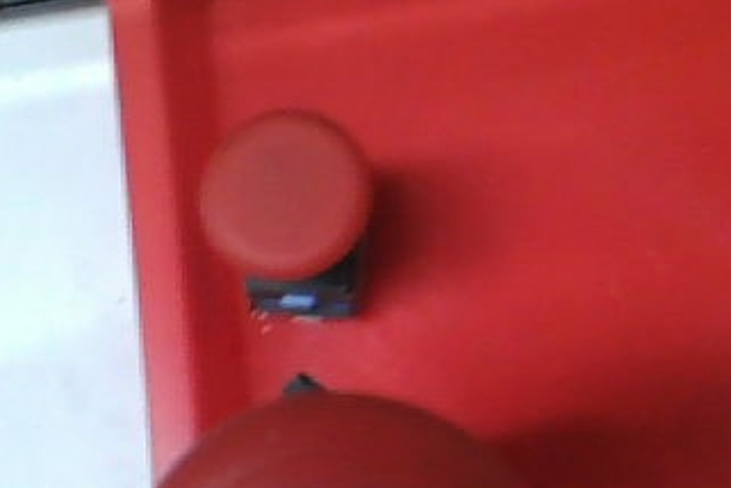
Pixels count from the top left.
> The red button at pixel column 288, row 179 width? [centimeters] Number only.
3.8
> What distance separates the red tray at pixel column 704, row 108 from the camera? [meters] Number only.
0.322
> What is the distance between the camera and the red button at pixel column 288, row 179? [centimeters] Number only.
24.9
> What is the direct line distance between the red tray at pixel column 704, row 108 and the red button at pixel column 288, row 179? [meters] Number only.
0.140
